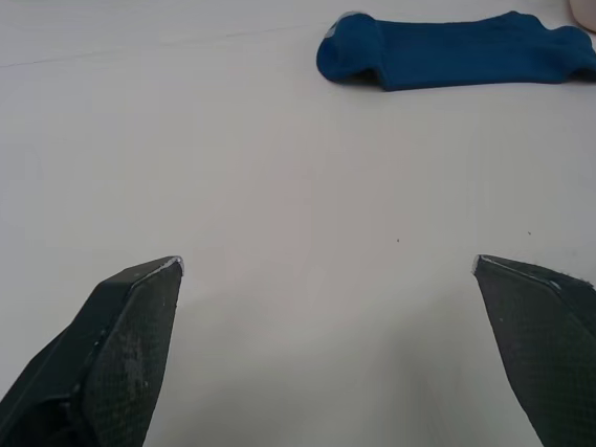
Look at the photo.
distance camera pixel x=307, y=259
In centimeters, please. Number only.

14.8

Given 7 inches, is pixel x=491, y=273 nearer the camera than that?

Yes.

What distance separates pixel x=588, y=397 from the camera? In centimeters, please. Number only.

6.3

